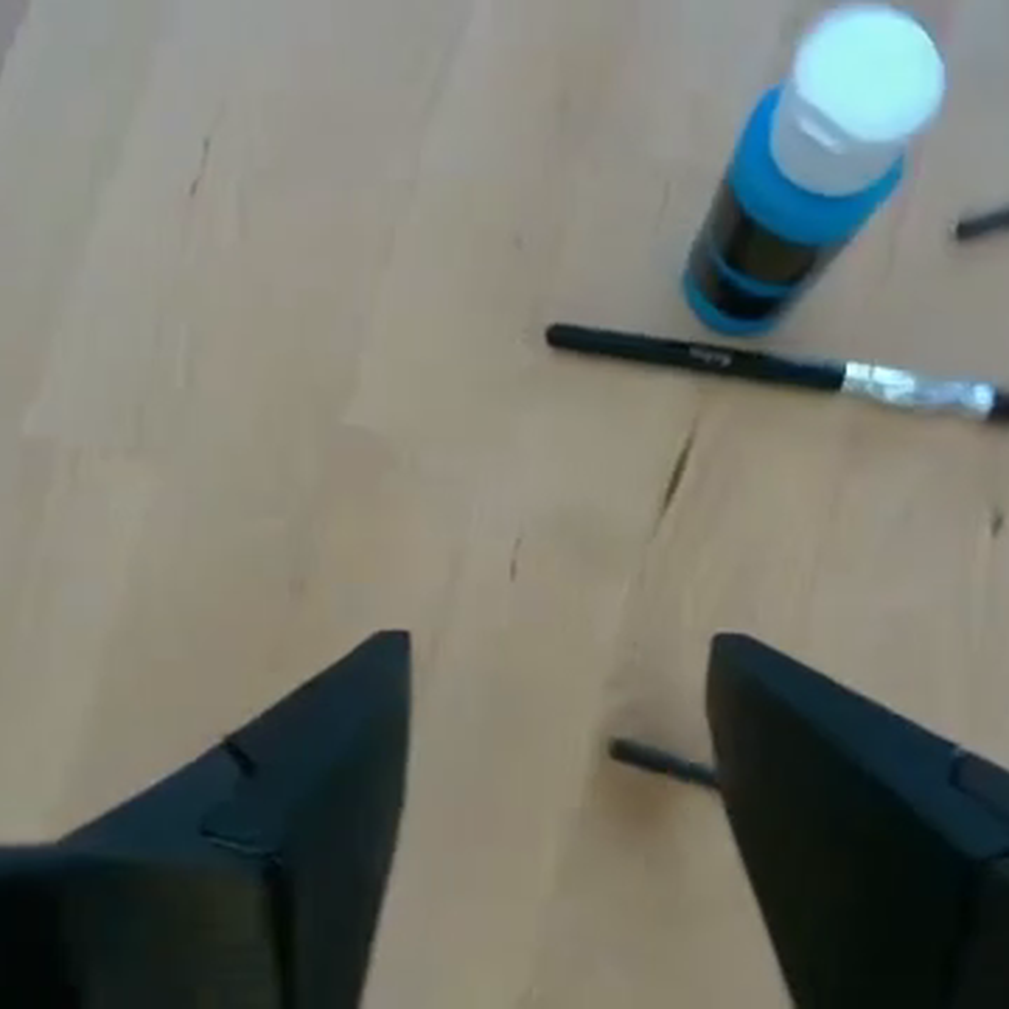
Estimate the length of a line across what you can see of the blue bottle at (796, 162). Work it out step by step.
Real span ≈ 3.2 cm
Edges: (745, 127), (872, 215)
Apparent span = sqrt((872 - 745)^2 + (215 - 127)^2) = 155 px
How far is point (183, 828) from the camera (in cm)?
6.1
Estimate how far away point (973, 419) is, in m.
0.254
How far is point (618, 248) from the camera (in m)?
0.267
